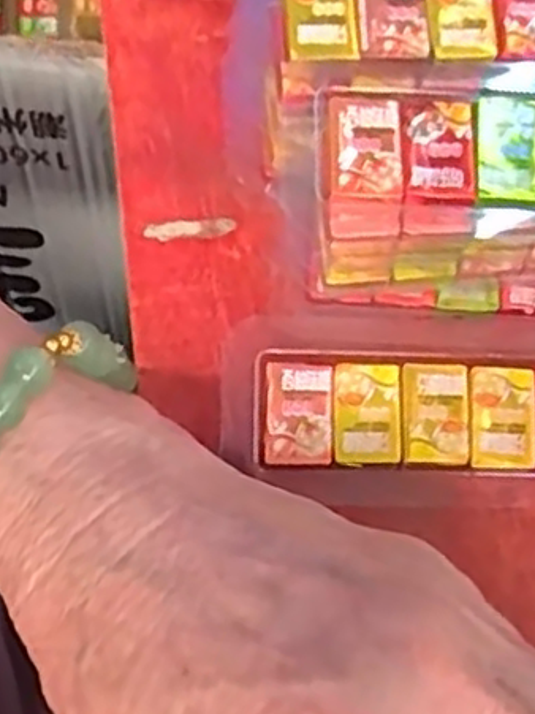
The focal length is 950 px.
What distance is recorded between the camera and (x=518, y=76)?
23.8 centimetres

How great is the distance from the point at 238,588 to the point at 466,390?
8.9 cm

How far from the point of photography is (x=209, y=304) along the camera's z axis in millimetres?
257

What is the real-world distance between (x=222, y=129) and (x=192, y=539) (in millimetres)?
136

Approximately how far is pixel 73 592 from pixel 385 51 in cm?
14.8

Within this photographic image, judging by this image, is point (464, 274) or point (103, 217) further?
point (103, 217)

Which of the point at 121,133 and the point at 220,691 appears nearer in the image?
the point at 220,691

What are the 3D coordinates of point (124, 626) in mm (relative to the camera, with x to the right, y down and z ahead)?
(-27, 50, 173)

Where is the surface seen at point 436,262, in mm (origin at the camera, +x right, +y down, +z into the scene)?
(42, -23, 240)

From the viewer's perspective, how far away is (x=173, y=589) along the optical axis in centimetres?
17.4

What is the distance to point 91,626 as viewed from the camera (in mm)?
175

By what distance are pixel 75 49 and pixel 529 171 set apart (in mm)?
202

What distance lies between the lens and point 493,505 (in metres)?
0.229

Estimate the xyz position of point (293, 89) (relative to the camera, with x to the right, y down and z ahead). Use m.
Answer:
(0.006, -0.064, 0.243)

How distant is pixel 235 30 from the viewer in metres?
0.290

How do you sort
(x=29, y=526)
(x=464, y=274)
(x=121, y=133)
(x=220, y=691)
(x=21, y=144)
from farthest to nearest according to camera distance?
(x=21, y=144) → (x=121, y=133) → (x=464, y=274) → (x=29, y=526) → (x=220, y=691)

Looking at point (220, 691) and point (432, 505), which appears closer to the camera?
point (220, 691)

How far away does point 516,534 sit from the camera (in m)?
0.226

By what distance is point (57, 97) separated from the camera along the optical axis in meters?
0.387

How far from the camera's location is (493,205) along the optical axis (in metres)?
0.222

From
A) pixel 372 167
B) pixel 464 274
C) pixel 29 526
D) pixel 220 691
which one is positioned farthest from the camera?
pixel 464 274

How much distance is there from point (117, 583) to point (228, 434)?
72 mm

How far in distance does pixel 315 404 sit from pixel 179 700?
0.090 m
